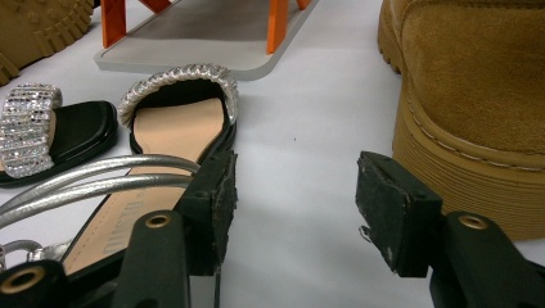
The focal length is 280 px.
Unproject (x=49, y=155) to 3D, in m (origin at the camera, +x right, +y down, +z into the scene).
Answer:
(-0.171, 0.002, 0.213)

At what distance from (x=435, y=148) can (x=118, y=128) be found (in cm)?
24.7

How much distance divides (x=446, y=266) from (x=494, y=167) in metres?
0.071

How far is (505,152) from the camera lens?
0.108 m

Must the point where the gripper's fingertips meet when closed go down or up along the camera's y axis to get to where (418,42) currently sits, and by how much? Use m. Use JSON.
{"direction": "up", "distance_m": 0.057}

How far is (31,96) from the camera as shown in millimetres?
227

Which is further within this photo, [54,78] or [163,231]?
[54,78]

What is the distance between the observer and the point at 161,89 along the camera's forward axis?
0.764ft

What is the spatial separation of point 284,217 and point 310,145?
0.059m

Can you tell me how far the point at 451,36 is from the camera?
0.107 m

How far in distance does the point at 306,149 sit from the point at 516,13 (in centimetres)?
12.8

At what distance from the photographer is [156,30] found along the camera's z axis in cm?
38.1

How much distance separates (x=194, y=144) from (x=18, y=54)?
370mm

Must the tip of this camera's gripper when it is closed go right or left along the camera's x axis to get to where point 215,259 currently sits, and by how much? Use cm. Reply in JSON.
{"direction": "left", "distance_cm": 2.4}

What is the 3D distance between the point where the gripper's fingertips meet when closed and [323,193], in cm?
6.4

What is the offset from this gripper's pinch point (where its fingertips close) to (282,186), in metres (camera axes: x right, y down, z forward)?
(-0.002, 0.015, 0.066)

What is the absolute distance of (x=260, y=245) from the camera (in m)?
0.154

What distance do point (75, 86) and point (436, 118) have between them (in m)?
0.371

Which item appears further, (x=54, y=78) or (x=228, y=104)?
(x=54, y=78)

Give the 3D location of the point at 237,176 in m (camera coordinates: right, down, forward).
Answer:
(-0.024, 0.015, 0.190)

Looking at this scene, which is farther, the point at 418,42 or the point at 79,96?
the point at 79,96

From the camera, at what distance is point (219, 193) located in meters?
0.077

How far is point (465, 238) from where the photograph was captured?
0.061 metres

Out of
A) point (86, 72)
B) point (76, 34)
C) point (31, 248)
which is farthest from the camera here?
point (76, 34)

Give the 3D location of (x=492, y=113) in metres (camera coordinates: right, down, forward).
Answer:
(0.083, -0.015, 0.104)

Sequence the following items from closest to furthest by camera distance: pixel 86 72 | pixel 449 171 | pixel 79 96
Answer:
1. pixel 449 171
2. pixel 79 96
3. pixel 86 72

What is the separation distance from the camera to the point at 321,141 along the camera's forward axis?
0.200 metres
